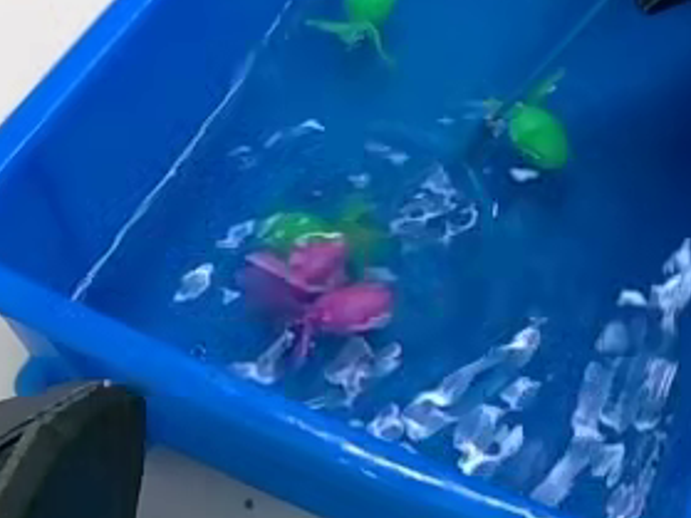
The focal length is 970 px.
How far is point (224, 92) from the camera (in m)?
0.295
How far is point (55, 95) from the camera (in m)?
0.225
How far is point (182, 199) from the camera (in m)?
0.281
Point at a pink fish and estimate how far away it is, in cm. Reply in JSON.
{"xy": [357, 308], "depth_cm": 26.3}
